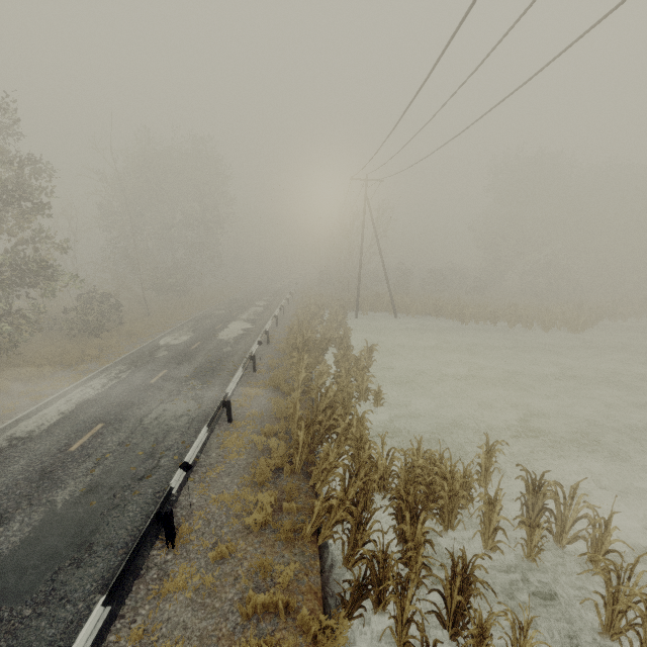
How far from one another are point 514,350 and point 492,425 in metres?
10.7

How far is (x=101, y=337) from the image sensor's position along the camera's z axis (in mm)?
22250

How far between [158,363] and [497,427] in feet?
53.7

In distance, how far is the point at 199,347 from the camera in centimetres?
2000

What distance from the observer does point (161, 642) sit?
5.23 meters

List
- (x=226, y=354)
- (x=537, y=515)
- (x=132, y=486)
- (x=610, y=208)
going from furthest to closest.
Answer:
(x=610, y=208) > (x=226, y=354) > (x=132, y=486) > (x=537, y=515)

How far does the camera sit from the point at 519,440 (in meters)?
11.6

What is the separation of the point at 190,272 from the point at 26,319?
27.8m

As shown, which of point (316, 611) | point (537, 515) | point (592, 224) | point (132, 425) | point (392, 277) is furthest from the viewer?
point (392, 277)

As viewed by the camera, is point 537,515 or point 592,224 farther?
point 592,224

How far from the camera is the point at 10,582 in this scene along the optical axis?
19.4ft

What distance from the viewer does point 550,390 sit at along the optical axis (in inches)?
612

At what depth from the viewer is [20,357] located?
62.0ft

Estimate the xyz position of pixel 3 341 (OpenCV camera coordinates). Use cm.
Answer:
(-1565, 87, 1582)

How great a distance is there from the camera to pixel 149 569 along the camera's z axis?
6.39 metres

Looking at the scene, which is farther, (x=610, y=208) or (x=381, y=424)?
(x=610, y=208)

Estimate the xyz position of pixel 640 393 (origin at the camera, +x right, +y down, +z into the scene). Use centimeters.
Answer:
(1469, 326, 1499)

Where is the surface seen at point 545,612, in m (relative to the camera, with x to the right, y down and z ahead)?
(4.17, 5.42, 6.08)

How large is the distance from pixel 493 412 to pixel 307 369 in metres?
8.72

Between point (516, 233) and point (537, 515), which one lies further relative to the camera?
point (516, 233)
